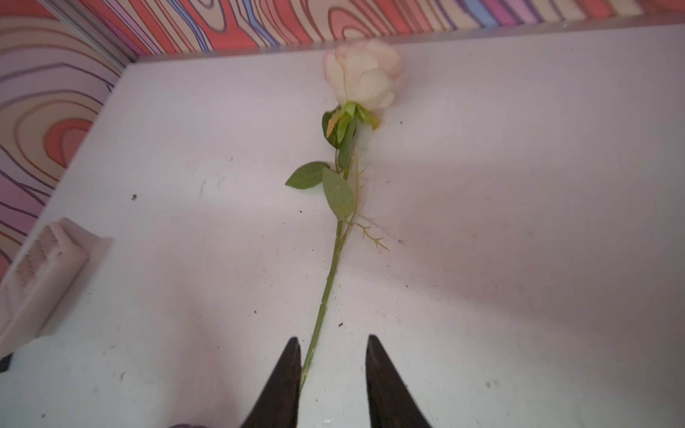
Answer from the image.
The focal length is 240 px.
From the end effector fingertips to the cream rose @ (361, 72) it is 21.3 centimeters.
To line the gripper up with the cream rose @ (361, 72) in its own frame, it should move 3.3 centimeters to the right and 9.7 centimeters up.
